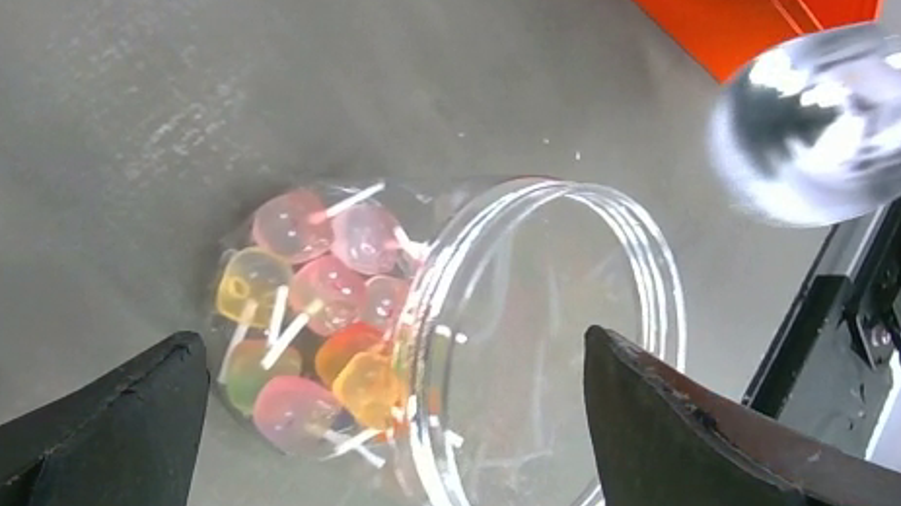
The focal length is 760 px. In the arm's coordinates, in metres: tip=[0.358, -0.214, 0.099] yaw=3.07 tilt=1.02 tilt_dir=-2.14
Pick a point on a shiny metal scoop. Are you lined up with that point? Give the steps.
Shiny metal scoop: pixel (826, 123)
Where the gripper would land, going straight down: (226, 316)
Error right in the picture: about 0.180 m
Error up in the picture: about 0.059 m
Picture right, in the arm's axes = (cos(yaw), sin(yaw)) = (cos(3.07), sin(3.07)) = (-0.997, 0.072)
Picture up, in the arm's axes = (-sin(yaw), cos(yaw)) = (-0.072, -0.997)
Move = error right * picture right + error up * picture up = 0.180 * (-0.997, 0.072) + 0.059 * (-0.072, -0.997) = (-0.184, -0.046) m
Target = tip + move = (0.358, -0.214) + (-0.184, -0.046) = (0.174, -0.260) m
Length of the move = sqrt((-0.184)^2 + (-0.046)^2) = 0.190 m
Lined up (within 0.02 m)? 0.190 >= 0.02, so no
